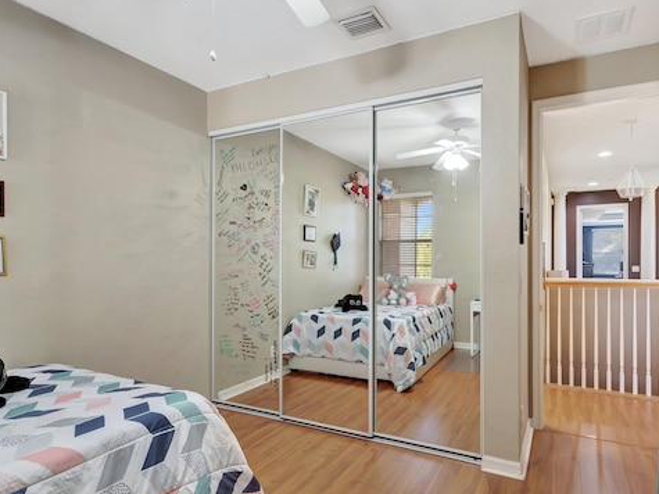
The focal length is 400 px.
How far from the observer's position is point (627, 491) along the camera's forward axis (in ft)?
6.44

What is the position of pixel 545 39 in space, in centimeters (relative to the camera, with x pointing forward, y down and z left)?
(239, -132, -138)

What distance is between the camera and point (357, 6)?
86.6 inches

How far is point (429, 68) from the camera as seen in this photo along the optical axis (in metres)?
2.46

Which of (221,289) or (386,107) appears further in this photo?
(221,289)

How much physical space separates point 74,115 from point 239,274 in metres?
1.55

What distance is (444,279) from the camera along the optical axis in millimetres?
2642

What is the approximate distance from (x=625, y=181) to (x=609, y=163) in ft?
1.90

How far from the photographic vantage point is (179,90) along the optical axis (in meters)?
3.32

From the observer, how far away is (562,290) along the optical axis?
147 inches

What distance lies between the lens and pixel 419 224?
274cm

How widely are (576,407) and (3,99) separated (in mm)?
4410

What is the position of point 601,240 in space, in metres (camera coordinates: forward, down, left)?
(7.72, -0.13, -5.68)

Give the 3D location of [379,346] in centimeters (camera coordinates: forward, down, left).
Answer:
(281, 71, -37)

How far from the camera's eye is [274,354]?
326 centimetres

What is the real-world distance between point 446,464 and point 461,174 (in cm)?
181

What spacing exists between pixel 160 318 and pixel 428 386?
2064 millimetres

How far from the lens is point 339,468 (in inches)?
93.6

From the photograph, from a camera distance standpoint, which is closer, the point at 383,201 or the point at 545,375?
the point at 383,201

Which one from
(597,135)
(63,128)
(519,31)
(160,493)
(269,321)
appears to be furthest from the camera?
(597,135)

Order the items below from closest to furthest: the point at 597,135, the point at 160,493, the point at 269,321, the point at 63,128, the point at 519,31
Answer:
the point at 160,493
the point at 519,31
the point at 63,128
the point at 269,321
the point at 597,135

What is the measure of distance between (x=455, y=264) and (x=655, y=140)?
12.4 feet

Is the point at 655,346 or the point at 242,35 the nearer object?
the point at 242,35
